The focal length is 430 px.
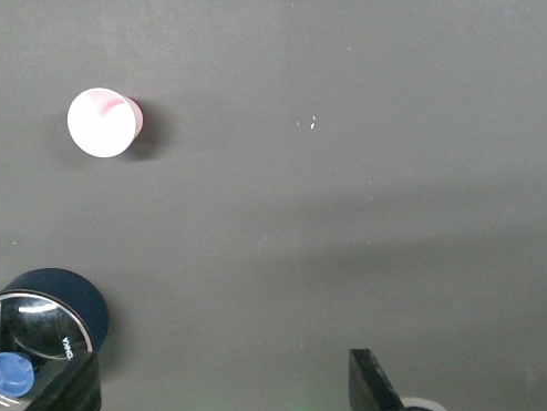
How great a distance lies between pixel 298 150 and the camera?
0.578 meters

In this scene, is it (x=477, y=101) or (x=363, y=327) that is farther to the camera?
(x=363, y=327)

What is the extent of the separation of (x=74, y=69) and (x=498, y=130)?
0.559 m

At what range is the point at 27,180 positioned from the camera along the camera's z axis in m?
0.567

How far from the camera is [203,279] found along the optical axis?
620 millimetres

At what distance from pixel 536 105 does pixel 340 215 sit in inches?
11.49

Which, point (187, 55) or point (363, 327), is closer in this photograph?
point (187, 55)

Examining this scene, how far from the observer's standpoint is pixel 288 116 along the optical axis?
0.566 metres

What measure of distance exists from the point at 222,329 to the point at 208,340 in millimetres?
28

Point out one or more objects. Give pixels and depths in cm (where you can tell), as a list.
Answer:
- glass lid (33,328)
- cup (103,122): 49.1 cm

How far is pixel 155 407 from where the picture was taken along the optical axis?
26.56 inches

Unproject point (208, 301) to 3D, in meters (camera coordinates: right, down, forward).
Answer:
(-0.097, 0.143, 0.630)

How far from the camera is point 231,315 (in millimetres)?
637

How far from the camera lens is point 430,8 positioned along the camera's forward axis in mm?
541

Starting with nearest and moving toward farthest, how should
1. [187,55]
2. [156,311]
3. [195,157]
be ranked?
[187,55] → [195,157] → [156,311]

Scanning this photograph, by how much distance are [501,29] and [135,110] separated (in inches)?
18.21

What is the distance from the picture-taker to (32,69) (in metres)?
0.531

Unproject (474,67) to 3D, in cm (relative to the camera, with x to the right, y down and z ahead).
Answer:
(25.6, -17.7, 56.3)
